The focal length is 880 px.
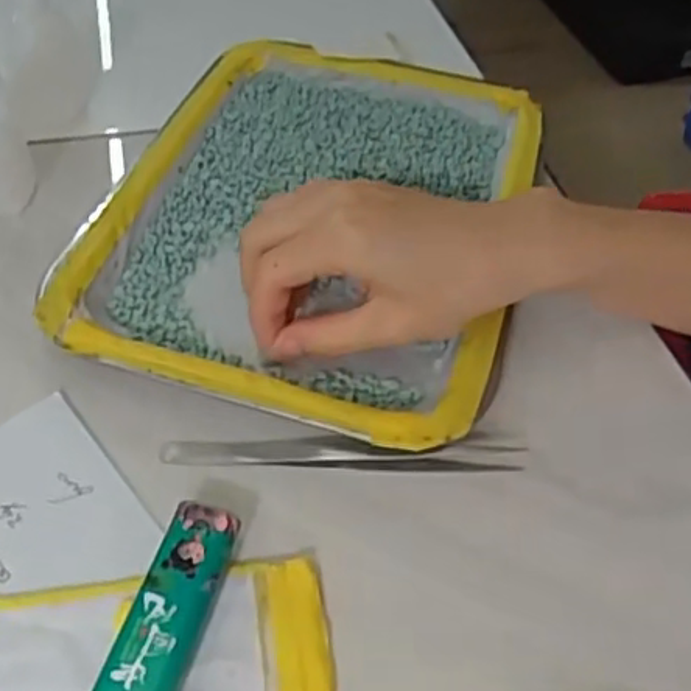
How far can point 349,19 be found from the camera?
88.5cm

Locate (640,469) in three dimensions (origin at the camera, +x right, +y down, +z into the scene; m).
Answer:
(0.113, 0.046, 0.349)

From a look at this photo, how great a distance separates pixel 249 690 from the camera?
283mm

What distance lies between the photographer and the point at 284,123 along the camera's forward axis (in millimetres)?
475

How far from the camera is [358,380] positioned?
366 mm

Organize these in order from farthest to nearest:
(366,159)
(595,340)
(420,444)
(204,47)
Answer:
(204,47) → (366,159) → (595,340) → (420,444)

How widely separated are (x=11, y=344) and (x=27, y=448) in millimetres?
58

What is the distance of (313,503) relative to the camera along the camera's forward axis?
33.2cm

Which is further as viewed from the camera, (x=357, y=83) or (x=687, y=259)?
(x=357, y=83)

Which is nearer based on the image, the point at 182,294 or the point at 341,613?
the point at 341,613

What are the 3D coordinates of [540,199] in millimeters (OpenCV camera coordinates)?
(80, -60, 362)

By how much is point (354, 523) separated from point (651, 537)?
4.23 inches

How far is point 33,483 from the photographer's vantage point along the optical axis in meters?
0.33

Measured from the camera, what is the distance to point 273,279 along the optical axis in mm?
346

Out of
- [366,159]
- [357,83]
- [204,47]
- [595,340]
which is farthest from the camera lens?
[204,47]

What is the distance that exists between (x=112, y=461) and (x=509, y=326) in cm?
16.6

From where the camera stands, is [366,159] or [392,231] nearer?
[392,231]

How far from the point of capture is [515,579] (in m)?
0.32

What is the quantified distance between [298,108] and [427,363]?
0.617ft

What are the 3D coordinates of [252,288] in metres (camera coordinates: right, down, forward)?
(-0.038, -0.023, 0.358)

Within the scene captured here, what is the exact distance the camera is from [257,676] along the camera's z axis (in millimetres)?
286

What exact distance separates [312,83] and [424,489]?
0.894 ft

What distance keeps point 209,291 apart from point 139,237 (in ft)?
0.15
